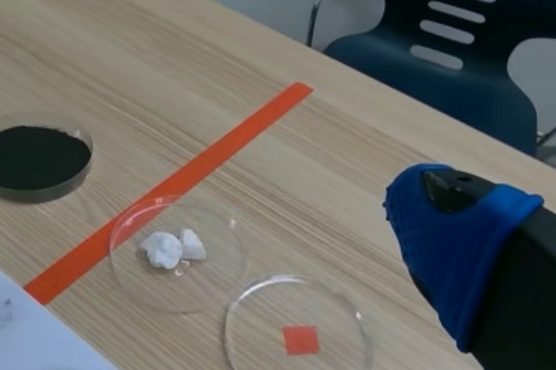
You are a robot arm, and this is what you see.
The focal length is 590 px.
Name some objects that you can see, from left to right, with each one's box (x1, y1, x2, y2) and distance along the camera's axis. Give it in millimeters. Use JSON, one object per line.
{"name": "orange tape strip", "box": [24, 82, 313, 304], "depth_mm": 368}
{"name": "clear petri dish", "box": [109, 197, 244, 313], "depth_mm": 381}
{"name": "white rock", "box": [140, 231, 182, 270], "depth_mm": 378}
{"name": "white rock", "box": [180, 228, 207, 261], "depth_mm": 387}

